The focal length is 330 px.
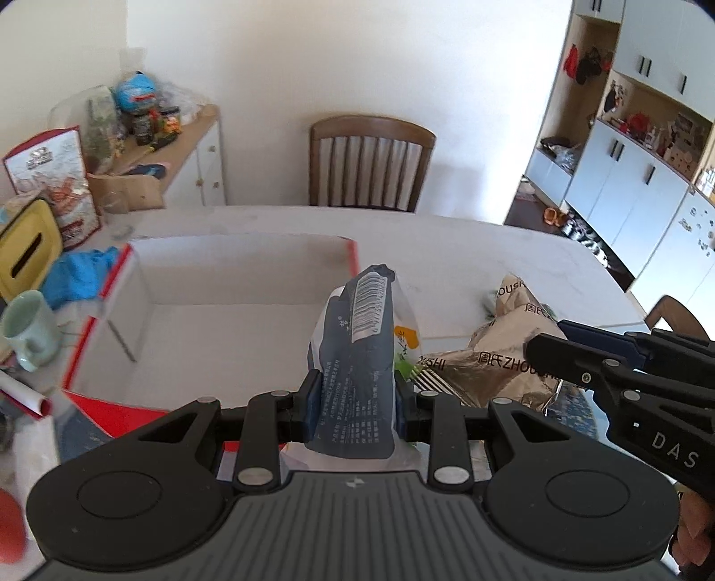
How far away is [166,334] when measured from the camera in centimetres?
38.1

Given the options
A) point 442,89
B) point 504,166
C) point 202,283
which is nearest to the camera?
point 202,283

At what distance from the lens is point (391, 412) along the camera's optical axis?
0.114 m

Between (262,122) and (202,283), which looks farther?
(262,122)

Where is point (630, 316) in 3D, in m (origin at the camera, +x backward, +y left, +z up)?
(-0.530, -0.584, -0.040)

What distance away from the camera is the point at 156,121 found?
2.506 ft

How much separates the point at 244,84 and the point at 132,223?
27.91 inches

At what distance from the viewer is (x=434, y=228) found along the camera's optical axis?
2.049 ft

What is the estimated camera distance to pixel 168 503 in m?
0.047

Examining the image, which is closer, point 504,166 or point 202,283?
point 202,283

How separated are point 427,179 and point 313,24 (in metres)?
0.778

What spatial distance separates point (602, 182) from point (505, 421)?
9.008 feet

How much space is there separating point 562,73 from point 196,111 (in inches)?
118.47

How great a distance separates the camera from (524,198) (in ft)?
8.704

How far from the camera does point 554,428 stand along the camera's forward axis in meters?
0.071

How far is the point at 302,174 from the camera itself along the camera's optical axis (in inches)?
48.49

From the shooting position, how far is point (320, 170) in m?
1.130

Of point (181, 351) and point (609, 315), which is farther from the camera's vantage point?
point (609, 315)

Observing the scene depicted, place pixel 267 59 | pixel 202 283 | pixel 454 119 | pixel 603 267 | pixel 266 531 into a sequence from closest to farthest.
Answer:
1. pixel 266 531
2. pixel 202 283
3. pixel 603 267
4. pixel 267 59
5. pixel 454 119

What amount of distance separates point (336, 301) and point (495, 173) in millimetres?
1448

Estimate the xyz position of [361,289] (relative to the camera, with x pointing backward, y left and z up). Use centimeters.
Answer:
(-14.9, -0.3, 0.4)

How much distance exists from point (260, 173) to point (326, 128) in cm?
33.8

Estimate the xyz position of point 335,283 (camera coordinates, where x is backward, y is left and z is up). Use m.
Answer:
(-0.421, 0.024, 0.018)
